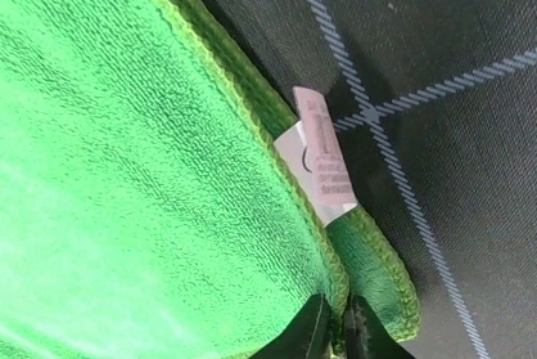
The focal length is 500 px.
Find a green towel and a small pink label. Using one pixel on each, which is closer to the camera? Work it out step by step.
Green towel: pixel (125, 228), depth ≈ 16.4 cm
Small pink label: pixel (330, 174), depth ≈ 12.5 cm
Depths: 12.5 < 16.4
Answer: small pink label
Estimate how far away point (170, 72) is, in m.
0.122
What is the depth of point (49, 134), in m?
0.146
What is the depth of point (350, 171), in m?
0.127
